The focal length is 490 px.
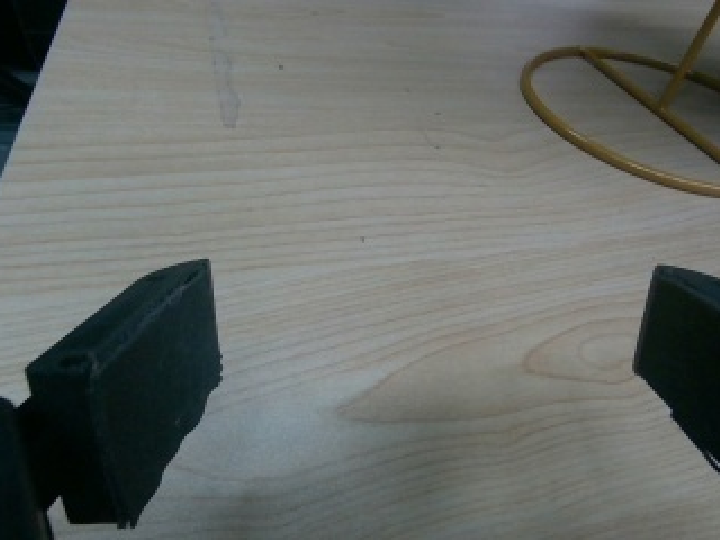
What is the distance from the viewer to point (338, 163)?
206mm

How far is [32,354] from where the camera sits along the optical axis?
13.0cm

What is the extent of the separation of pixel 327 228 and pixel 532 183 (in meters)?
0.097

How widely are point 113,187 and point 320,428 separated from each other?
119mm

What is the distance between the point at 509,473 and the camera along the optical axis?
0.391 ft

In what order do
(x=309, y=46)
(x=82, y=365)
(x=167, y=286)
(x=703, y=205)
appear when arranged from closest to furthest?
(x=82, y=365) < (x=167, y=286) < (x=703, y=205) < (x=309, y=46)

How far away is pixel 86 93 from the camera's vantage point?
22.4cm

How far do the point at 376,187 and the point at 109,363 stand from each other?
0.147 meters

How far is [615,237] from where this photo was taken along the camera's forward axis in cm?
19.1

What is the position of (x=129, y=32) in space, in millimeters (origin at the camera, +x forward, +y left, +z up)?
(273, 127, 131)

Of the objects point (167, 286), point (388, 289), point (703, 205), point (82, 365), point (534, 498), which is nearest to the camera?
point (82, 365)

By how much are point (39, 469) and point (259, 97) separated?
207mm

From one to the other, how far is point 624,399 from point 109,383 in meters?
0.134

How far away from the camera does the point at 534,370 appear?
0.465ft

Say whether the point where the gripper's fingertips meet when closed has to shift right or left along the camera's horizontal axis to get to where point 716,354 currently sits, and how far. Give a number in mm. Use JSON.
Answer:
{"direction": "right", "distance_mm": 41}

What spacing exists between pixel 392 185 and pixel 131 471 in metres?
0.152

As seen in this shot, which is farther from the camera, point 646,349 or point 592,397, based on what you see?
point 592,397

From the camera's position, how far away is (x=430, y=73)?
0.919 ft

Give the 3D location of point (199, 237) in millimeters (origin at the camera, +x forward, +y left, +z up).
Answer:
(167, 54, 11)

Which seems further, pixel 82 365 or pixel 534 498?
pixel 534 498

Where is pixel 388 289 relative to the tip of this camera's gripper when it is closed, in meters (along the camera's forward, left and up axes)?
(0.046, 0.006, 0.001)

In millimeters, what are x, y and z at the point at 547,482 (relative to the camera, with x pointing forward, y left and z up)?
(119, -47, -53)

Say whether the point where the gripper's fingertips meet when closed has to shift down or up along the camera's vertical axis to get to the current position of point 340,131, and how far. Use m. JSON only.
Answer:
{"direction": "up", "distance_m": 0.071}

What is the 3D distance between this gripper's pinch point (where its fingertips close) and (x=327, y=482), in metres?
0.048

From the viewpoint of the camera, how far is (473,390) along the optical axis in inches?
5.33

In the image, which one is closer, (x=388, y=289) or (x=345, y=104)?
(x=388, y=289)

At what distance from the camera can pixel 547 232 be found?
0.188m
